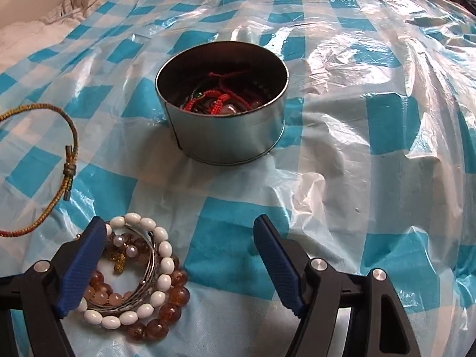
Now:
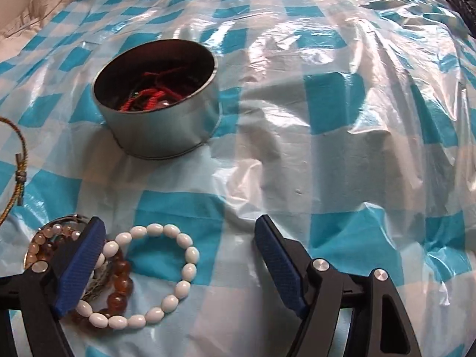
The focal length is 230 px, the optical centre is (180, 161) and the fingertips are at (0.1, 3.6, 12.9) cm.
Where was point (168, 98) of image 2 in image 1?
[233, 102]
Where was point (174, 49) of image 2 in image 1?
[238, 52]
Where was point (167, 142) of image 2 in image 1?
[235, 149]
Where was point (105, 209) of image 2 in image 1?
[162, 212]
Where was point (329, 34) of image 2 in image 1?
[384, 51]
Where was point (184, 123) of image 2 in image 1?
[253, 131]
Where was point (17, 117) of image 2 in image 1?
[62, 106]
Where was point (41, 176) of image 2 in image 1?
[90, 171]
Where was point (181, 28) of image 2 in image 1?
[238, 30]
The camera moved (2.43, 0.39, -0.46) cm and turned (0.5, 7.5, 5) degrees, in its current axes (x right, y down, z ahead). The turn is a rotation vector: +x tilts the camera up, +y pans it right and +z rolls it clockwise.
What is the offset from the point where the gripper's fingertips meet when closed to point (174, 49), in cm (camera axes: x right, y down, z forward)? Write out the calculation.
Match in image 1: (238, 52)
Lens distortion: too large to triangulate
Depth by eye ≈ 19.0 cm
Right of the camera ≈ -0.5 cm
Down from the camera ≈ -10.1 cm
Offset = (right, down, depth) - fingertips = (-0.5, -10.1, 19.0) - (0.1, 3.6, 12.9) = (-0.6, -13.7, 6.1) cm
Between the fingers? no
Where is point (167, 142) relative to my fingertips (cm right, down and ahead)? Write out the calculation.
Match in image 1: (235, 149)
Lens distortion: small
Corrected for the turn = (235, 149) rotated by (-0.5, -7.5, -5) degrees = (203, 148)
Parallax in x = 203 - 167 = 36 px
Pixels from centre = 203 - 180 = 23 px
Depth = (focal length · move right - pixels from centre · move ahead) / parallax = (230 · 2.43 - 23 · (-0.46)) / 36 = (558.9 - (-10.58)) / 36 = 569.48 / 36 = 15.8 cm
Right of the camera = (x - centre x) · depth / focal length = (167 - 180) · 15.8 / 230 = -0.9 cm
Down from the camera = (y - centre y) · depth / focal length = (142 - 161) · 15.8 / 230 = -1.3 cm
Offset = (right, down, depth) - fingertips = (-0.9, -1.3, 15.8) - (0.1, 3.6, 12.9) = (-1.0, -4.9, 2.9) cm
Between the fingers? no
